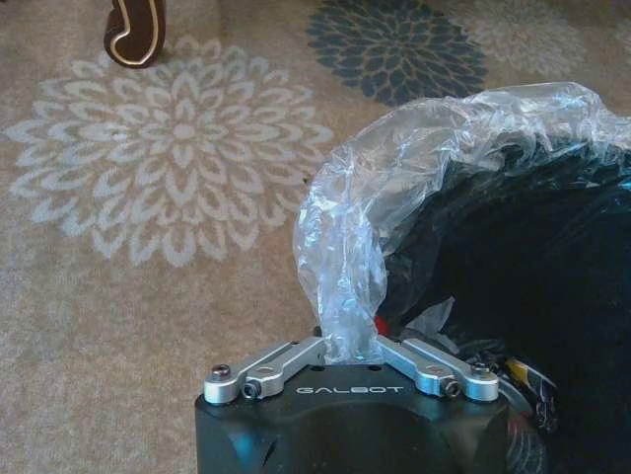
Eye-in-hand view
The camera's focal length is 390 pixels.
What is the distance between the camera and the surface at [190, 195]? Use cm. 53.6 centimetres
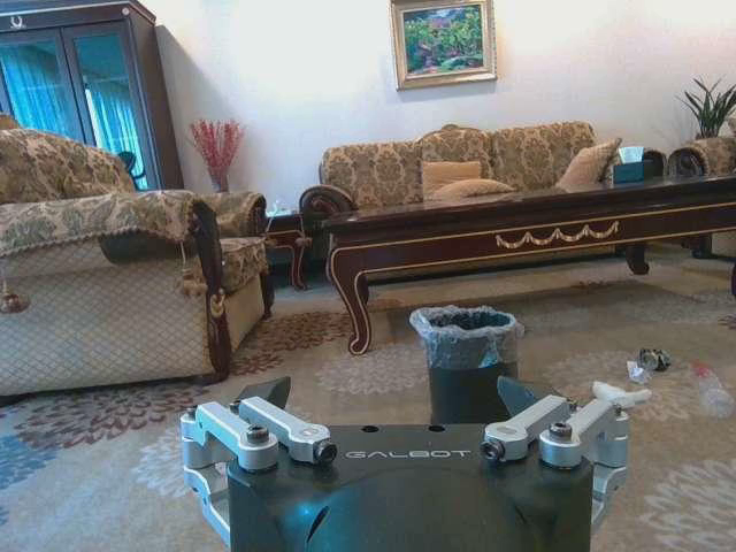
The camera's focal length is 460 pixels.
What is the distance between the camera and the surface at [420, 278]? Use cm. 287.7 centimetres
